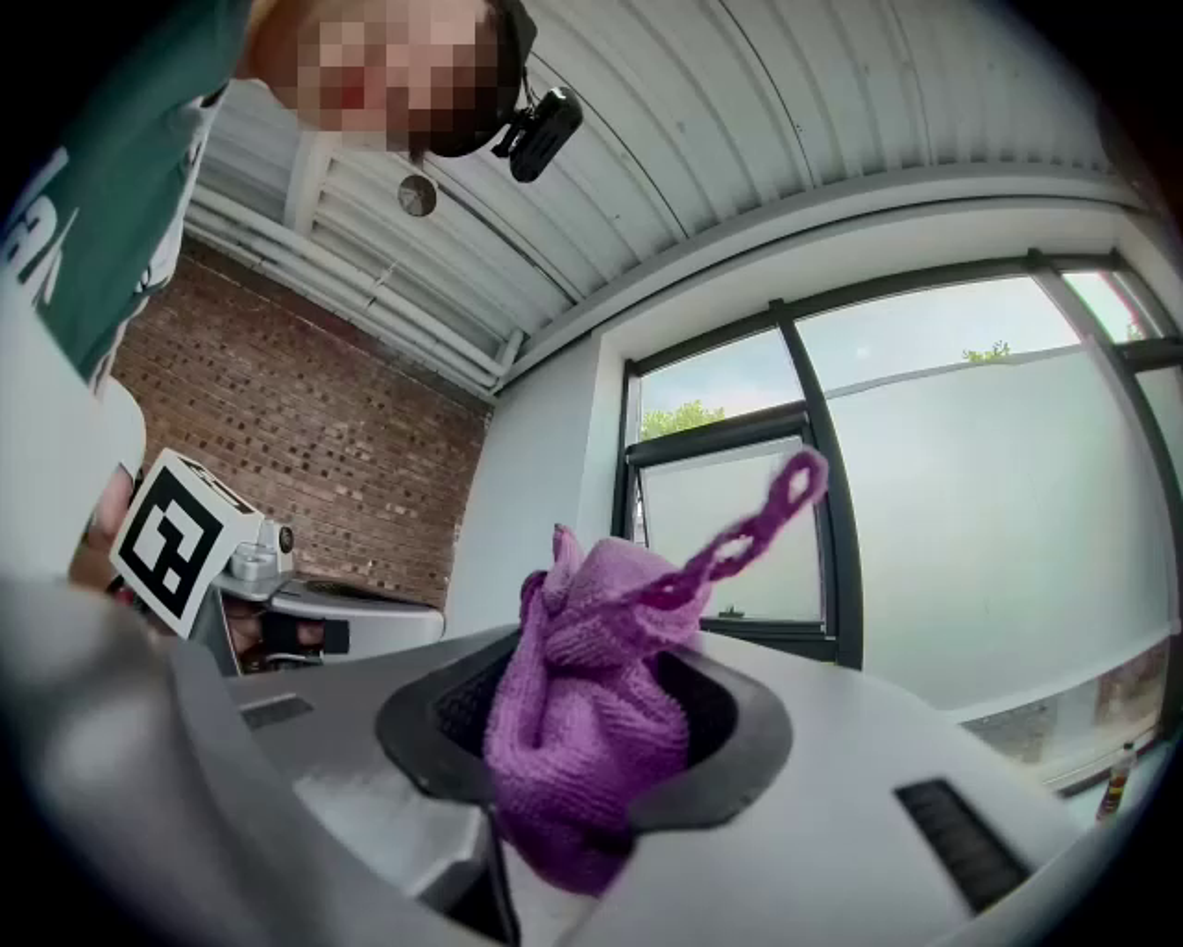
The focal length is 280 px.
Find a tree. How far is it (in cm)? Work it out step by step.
Location: (688, 415)
Endpoints: (641, 427), (711, 409)
Size in the image = √((711 - 641)² + (427 - 409)²) = 72 px
Physical size ≈ 40.6 cm
Depth = focal length × physical size / size in the image = 280 × 40.6 / 72 = 157.9 cm
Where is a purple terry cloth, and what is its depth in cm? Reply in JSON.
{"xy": [585, 731], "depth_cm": 6.0}
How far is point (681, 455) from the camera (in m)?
1.264
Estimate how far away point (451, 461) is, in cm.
190.0
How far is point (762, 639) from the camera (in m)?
0.762
